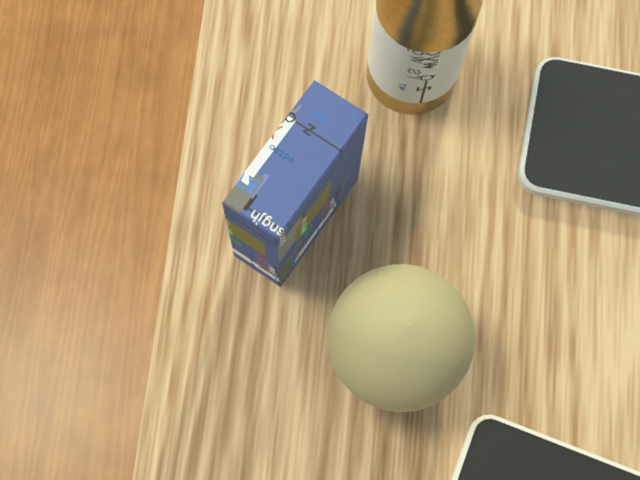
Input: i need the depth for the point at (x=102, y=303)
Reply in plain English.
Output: The depth is 123.3 cm.
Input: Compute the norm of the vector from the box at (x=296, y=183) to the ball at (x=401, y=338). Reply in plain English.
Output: Somewhere around 7.9 cm.
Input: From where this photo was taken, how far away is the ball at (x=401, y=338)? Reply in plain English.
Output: It's roughly 43.6 cm from the lens.
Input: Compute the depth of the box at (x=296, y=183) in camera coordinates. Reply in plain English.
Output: 43.4 cm.
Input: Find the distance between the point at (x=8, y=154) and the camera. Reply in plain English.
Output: The depth is 128.4 cm.
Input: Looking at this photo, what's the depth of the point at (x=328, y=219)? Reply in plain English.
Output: 51.6 cm or so.
